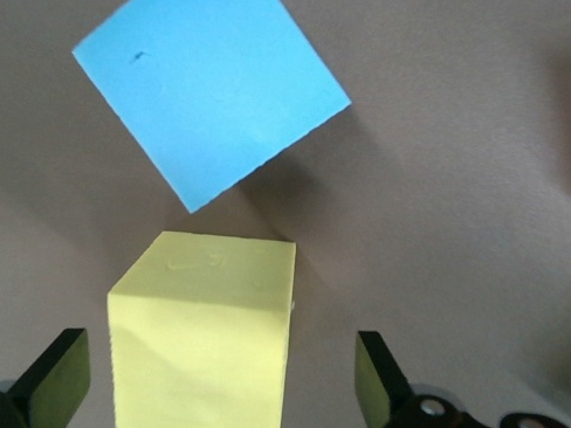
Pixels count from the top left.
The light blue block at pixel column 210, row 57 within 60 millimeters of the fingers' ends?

No

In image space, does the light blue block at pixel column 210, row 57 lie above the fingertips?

Yes

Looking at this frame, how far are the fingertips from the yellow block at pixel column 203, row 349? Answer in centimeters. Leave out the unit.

1.2

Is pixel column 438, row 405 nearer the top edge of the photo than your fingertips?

No

